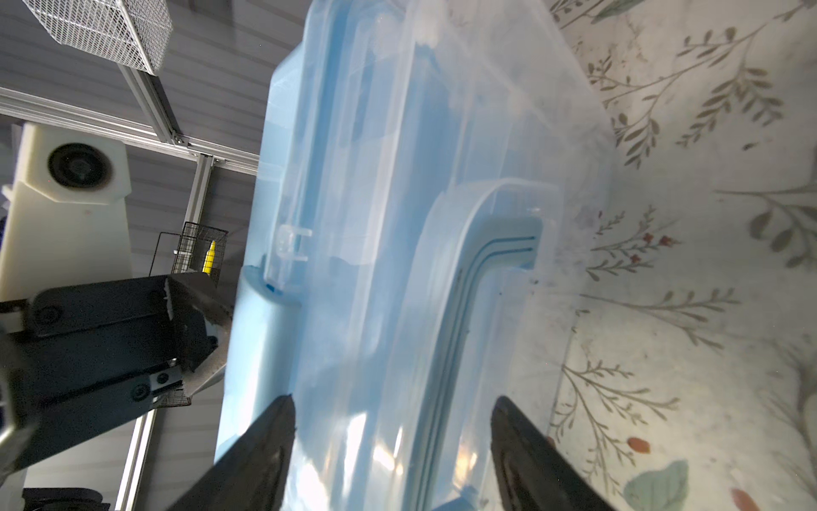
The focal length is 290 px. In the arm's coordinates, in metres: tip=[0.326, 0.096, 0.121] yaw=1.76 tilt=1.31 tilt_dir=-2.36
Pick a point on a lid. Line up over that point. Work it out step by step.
Lid: at (427, 68)
Where the gripper would land: (602, 407)
Error right in the picture ≈ 0.055 m (measured parallel to the ground, though from here the point appears left of the landing spot)
Error up in the picture ≈ 0.082 m
Picture right, in the arm's axes = (cos(yaw), sin(yaw)) = (cos(1.76), sin(1.76)) = (-0.188, 0.982)
Picture up, in the arm's axes = (-sin(yaw), cos(yaw)) = (-0.982, -0.188)
Move = error right × picture right + error up × picture up = 0.055 × (-0.188, 0.982) + 0.082 × (-0.982, -0.188) = (-0.091, 0.039) m
New position = tip + move = (0.326, 0.096) + (-0.091, 0.039) = (0.235, 0.135) m
Length of the move = √((-0.091)² + 0.039²) = 0.099 m
Lined up before moving (within 0.02 m)? 0.099 ≥ 0.02, so no
